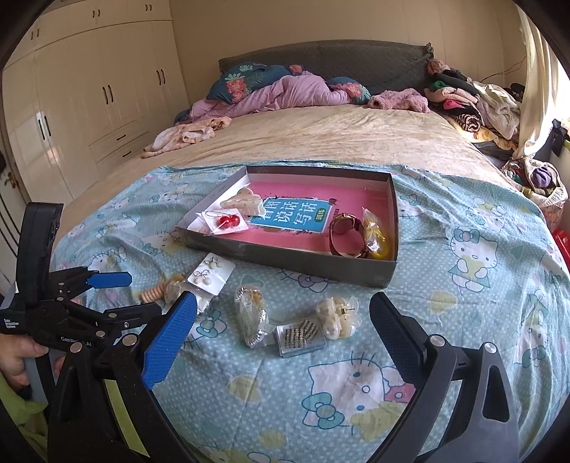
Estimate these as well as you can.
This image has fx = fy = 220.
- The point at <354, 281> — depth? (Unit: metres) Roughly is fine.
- Approx. 0.23 metres.
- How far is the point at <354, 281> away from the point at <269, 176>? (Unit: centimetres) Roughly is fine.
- Approx. 30 centimetres.
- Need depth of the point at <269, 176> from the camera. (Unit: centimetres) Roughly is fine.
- Approx. 45 centimetres.
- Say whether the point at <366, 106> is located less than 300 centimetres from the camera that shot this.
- Yes.
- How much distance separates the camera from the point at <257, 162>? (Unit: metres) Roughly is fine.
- Approx. 0.55 metres.
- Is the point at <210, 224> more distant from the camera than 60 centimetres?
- No.
